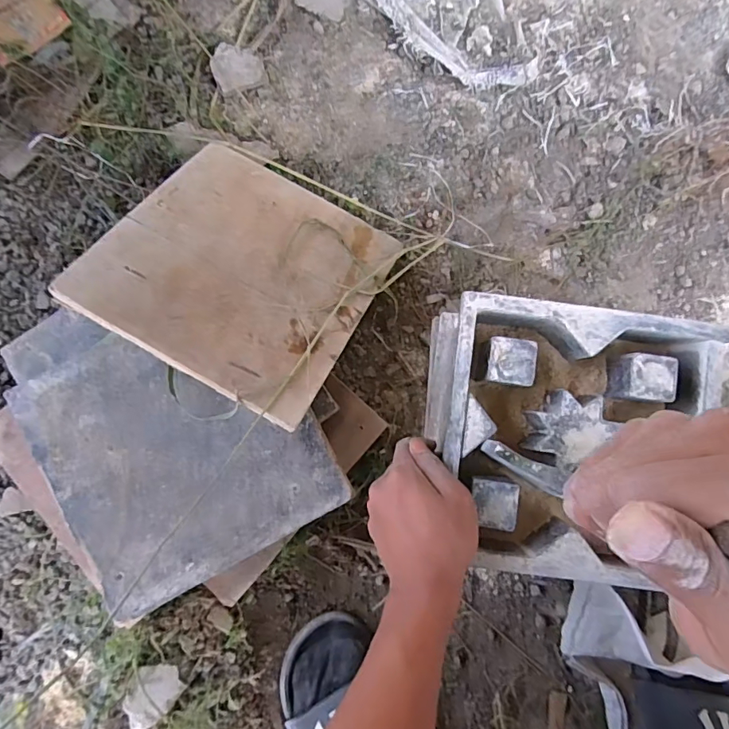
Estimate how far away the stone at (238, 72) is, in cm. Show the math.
Edges: (210, 68), (264, 68)
Real span ≈ 6.1 cm
Span in the image = 264 - 210 = 54 px
Focal length ≈ 480 px
Distance = focal length · real span / span in the image = 480 · 6.1 / 54 = 54.2 cm
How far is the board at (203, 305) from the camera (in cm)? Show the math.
Edges: (59, 273), (306, 414)
Real span ≈ 27.8 cm
Span in the image = √((306 - 59)² + (414 - 273)²) = 284 px
Distance = focal length · real span / span in the image = 480 · 27.8 / 284 = 47.0 cm
